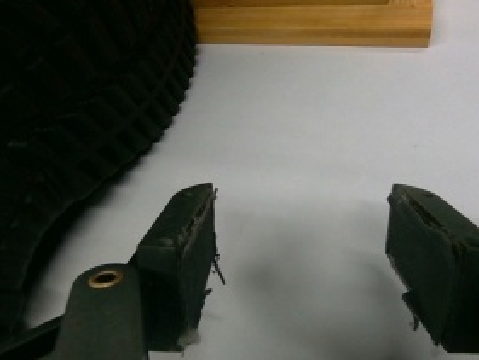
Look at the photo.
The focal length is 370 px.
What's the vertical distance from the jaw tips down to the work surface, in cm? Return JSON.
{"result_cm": 1.7}
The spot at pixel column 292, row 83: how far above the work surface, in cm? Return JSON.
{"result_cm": 0.0}
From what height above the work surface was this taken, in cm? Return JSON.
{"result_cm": 11.3}
